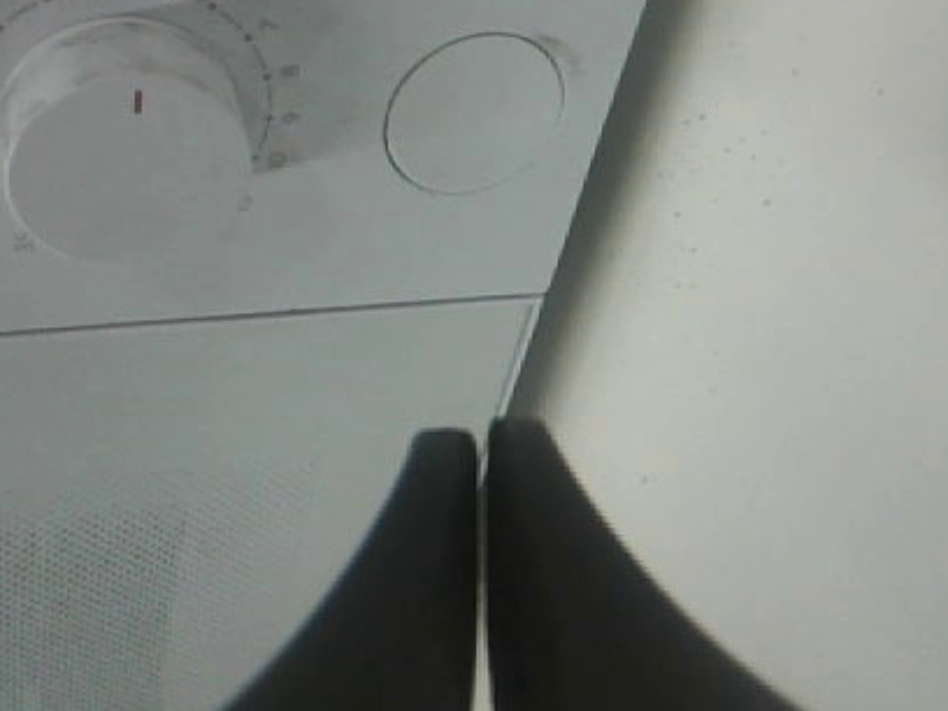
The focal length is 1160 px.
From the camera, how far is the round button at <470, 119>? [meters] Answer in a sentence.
The depth of the round button at <470, 119> is 0.211 m.

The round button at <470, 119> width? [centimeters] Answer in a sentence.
Edge to edge, the round button at <470, 119> spans 3.4 cm.

